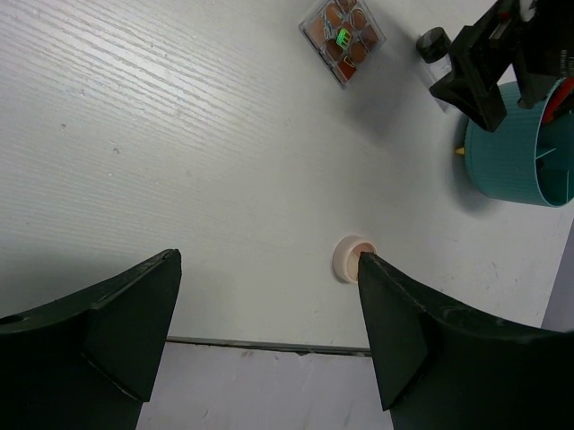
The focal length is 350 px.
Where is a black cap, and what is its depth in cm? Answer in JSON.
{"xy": [433, 45], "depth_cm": 35.3}
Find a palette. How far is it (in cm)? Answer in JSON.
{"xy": [342, 30], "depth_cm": 31.9}
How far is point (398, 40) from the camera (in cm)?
36.2
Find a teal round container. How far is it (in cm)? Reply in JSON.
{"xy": [518, 163], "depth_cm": 37.1}
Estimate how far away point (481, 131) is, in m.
0.40
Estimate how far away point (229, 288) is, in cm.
30.9
